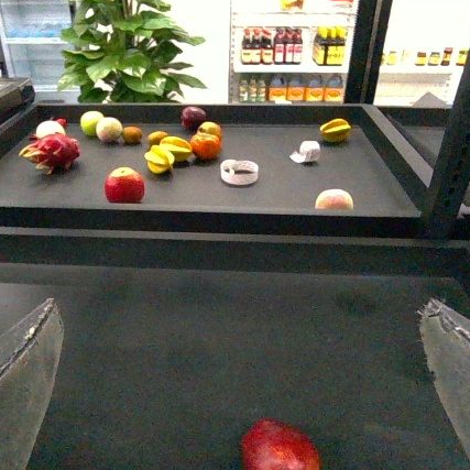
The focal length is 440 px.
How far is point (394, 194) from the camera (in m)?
1.051
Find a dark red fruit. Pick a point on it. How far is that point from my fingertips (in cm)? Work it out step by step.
Where the fingertips would meet: at (229, 309), depth ~ 10.0 cm
Dark red fruit: at (280, 447), depth ~ 47.4 cm
Forward = object depth - fingertip depth = 47.4 - 10.0 = 37.4 cm
Right of the fingertips ~ 8.4 cm
Down from the fingertips ~ 23.5 cm
Total distance = sqrt(forward**2 + right**2 + down**2) = sqrt(37.4**2 + 8.4**2 + 23.5**2) = 45.0 cm
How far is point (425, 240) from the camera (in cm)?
79.4
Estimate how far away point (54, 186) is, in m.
1.120
